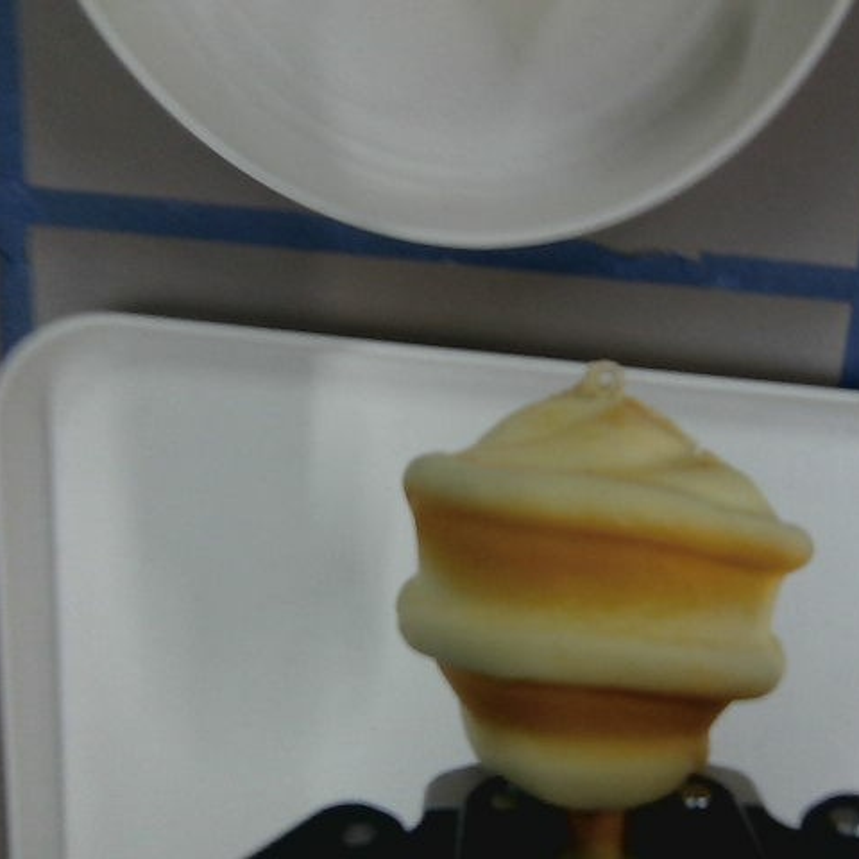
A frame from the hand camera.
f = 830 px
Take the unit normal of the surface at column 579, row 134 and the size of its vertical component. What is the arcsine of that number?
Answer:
approximately 67°
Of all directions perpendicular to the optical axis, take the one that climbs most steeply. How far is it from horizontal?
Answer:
approximately 14°
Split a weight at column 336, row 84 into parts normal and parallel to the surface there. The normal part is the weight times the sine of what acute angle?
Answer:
approximately 85°
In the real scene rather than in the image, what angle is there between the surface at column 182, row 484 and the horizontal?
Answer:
approximately 0°
